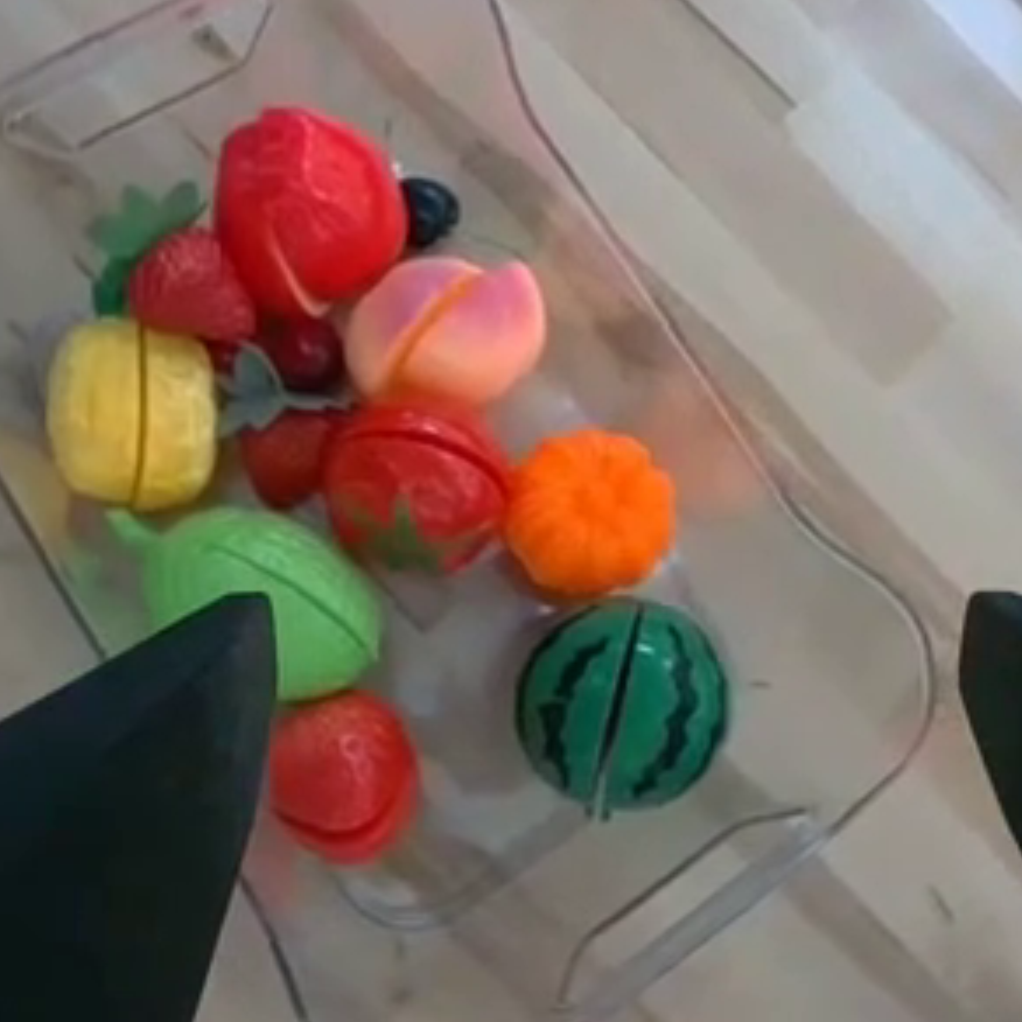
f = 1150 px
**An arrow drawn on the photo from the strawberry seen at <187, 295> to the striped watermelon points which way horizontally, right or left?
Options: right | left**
right

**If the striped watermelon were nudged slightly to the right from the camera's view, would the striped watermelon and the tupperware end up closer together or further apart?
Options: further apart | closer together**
further apart

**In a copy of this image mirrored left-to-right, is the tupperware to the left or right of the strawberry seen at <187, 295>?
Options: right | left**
left

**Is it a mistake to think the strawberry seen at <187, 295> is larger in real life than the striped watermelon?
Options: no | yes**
yes

